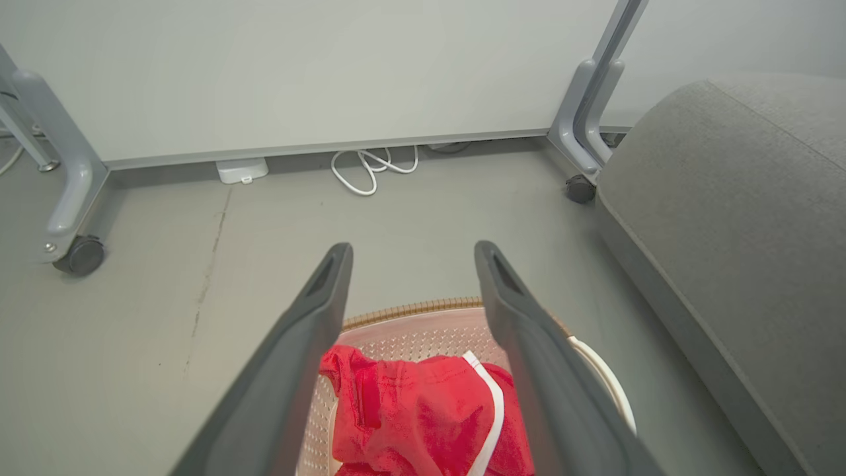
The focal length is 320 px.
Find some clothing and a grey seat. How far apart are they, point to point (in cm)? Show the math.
Clothing: at (415, 424), depth ≈ 22.8 cm
Grey seat: at (721, 197), depth ≈ 37.2 cm
Gap across the image ≈ 40.2 cm
Depth gap = 37.2 - 22.8 = 14.4 cm
Distance = √(gap across the image² + depth gap²) = √(40.2² + 14.4²) = 42.7 cm
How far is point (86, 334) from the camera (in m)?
0.432
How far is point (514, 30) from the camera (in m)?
0.572
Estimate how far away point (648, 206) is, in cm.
46.8
